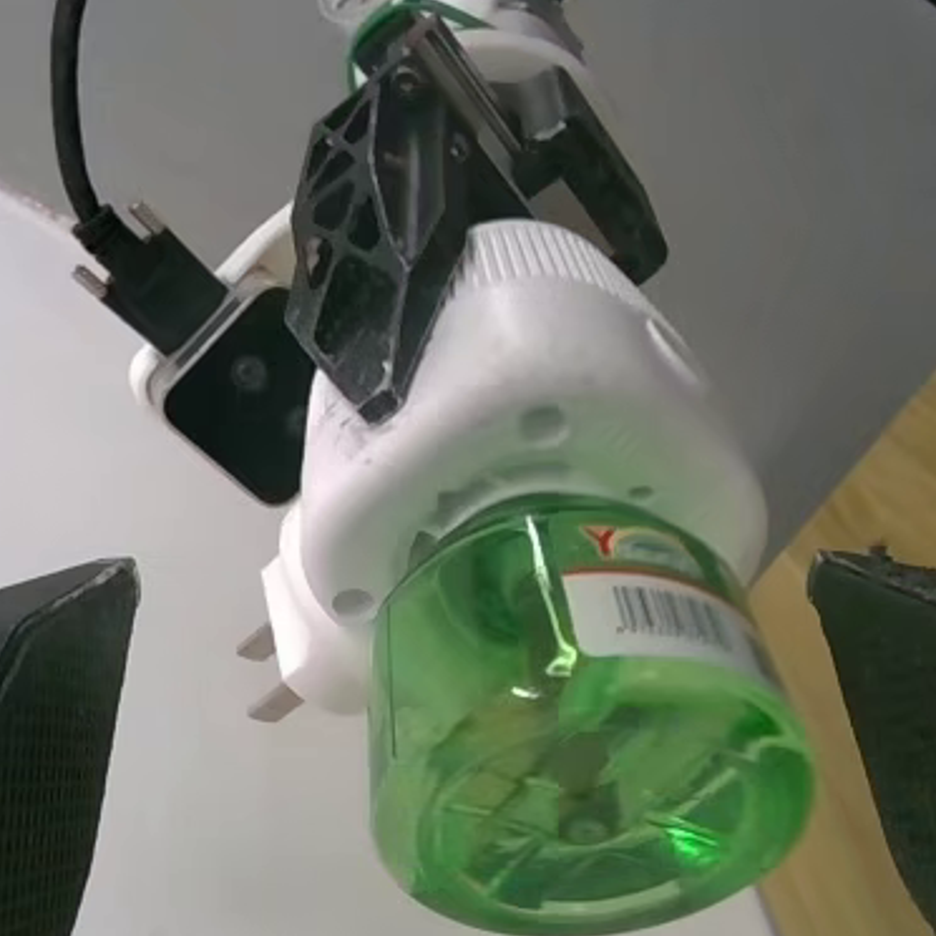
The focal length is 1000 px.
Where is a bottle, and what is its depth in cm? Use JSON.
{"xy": [597, 720], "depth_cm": 9.3}
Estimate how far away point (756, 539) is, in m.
0.13
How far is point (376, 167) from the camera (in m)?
0.14
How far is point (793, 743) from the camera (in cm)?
9.6
